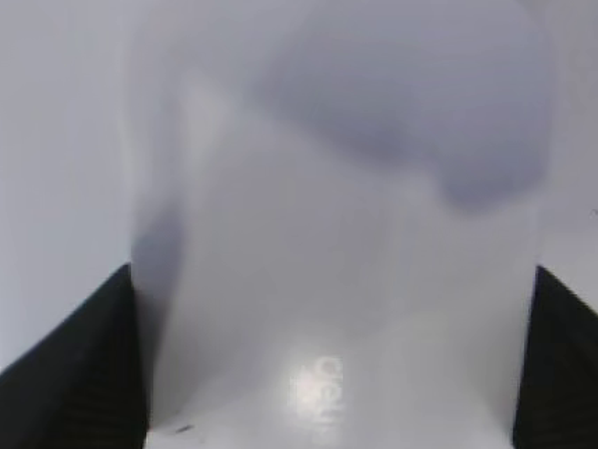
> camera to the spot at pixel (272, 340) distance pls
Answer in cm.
11.3 centimeters
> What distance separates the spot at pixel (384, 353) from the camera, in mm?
114 millimeters
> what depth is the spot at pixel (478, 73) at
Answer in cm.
9.6 centimeters
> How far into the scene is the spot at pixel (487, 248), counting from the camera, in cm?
10.6 centimeters
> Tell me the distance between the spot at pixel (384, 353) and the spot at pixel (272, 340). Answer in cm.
1.8 centimeters
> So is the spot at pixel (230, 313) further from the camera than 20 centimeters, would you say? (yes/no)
No
